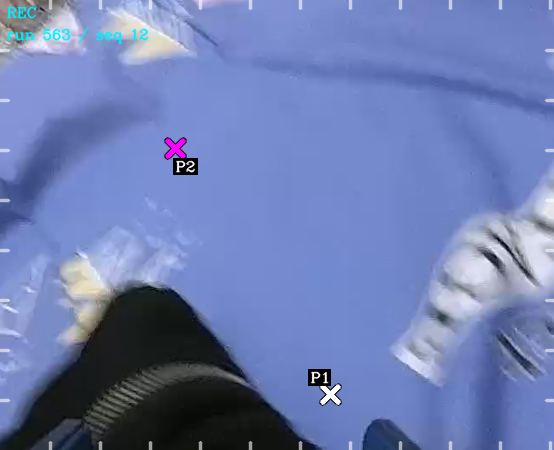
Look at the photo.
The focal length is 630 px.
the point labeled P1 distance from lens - 20.9 cm
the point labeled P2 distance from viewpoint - 48.2 cm
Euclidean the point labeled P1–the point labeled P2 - 31.2 cm
